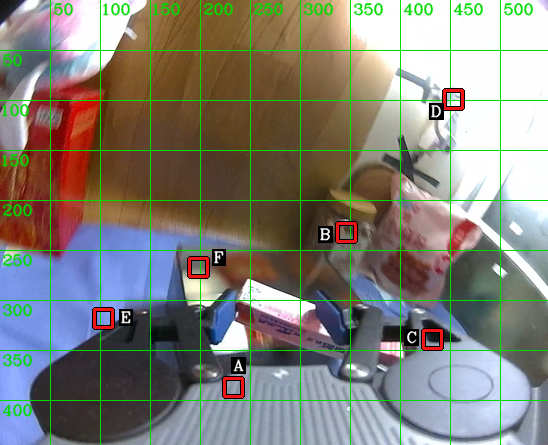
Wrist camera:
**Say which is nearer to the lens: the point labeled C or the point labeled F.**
the point labeled C

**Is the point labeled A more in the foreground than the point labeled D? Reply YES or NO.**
YES

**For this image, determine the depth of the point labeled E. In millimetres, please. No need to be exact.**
201 millimeters

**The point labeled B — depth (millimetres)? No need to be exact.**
407 millimeters

